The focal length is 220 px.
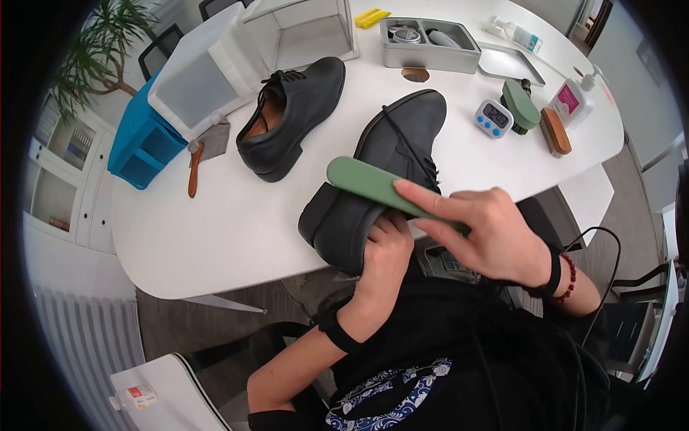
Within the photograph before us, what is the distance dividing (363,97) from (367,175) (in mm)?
248

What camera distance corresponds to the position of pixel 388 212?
0.293m

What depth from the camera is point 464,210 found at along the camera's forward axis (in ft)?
0.565

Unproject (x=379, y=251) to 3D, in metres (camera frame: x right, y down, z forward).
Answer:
(0.023, 0.037, 0.232)

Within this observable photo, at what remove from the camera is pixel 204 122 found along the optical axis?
392 millimetres

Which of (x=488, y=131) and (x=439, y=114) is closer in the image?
(x=439, y=114)

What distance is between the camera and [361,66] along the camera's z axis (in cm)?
41.6

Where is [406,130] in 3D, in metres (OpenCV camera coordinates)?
(0.060, -0.107, 0.254)

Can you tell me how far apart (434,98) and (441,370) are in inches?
14.52

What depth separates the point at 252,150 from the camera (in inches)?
11.09

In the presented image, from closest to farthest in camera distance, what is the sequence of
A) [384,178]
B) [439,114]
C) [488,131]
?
[384,178], [439,114], [488,131]

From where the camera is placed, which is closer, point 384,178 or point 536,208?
point 384,178

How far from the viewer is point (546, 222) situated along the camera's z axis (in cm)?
28.3

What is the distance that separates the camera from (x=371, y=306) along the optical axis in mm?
235

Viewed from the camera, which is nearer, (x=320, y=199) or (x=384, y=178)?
(x=384, y=178)

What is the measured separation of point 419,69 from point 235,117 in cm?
43.6

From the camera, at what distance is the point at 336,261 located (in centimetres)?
24.8

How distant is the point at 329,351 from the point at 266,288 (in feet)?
2.958

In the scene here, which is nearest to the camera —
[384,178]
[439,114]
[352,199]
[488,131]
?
[384,178]

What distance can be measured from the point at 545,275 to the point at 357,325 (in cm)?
21.9

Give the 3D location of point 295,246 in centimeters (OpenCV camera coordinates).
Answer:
(-9.3, 4.5, 32.1)

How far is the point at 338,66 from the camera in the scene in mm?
373

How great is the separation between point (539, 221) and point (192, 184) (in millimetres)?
683
